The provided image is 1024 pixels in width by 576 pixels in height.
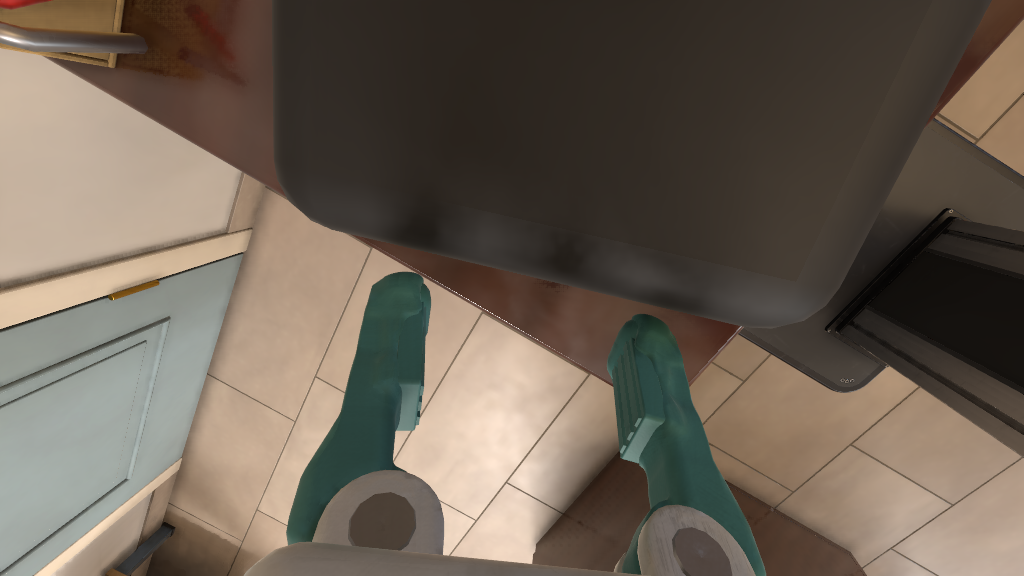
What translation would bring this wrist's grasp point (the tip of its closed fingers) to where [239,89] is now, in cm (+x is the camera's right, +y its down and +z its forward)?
(-12.3, -9.8, 5.2)

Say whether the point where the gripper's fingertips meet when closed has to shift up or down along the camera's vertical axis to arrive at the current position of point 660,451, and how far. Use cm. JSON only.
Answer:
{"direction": "down", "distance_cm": 2.4}

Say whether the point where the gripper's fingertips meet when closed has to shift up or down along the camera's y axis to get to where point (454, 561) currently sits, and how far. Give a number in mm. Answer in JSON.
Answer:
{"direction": "down", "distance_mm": 19}

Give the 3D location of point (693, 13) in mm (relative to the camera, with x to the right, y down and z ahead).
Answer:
(34, -51, 74)

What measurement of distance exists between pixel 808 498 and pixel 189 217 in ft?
5.431

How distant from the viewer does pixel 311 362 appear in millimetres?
1149

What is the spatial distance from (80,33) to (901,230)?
0.884 m

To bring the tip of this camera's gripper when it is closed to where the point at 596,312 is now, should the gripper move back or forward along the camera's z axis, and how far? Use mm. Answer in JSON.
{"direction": "forward", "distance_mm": 64}

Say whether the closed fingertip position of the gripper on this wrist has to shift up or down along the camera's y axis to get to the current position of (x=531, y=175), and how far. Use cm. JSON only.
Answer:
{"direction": "up", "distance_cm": 3.6}

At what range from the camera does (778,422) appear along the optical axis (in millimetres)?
1013

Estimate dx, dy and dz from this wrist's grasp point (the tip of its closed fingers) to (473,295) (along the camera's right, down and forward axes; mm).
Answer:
(-22, -8, 70)

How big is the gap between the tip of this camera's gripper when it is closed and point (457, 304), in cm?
91.5

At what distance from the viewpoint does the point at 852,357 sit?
0.684 m

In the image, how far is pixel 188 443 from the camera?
1.328 metres

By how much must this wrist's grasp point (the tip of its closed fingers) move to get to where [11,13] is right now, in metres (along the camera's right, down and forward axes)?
(-0.180, -0.108, 0.018)

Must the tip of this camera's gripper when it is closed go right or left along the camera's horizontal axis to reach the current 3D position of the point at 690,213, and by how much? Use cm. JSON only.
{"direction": "right", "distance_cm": 3.5}

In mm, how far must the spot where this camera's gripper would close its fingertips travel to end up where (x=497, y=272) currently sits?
68

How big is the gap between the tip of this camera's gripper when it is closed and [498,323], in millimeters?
910

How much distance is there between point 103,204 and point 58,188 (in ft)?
0.243

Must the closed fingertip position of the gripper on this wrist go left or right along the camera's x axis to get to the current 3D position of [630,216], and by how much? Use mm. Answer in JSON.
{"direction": "right", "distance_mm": 23}
